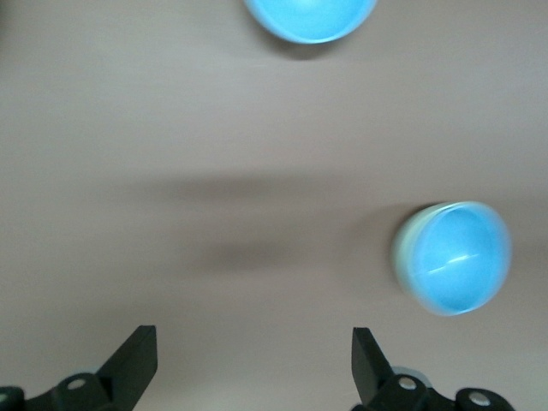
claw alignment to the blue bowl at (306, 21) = right: 0.043 meters / up: 0.248 meters
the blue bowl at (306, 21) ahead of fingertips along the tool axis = 0.217 meters
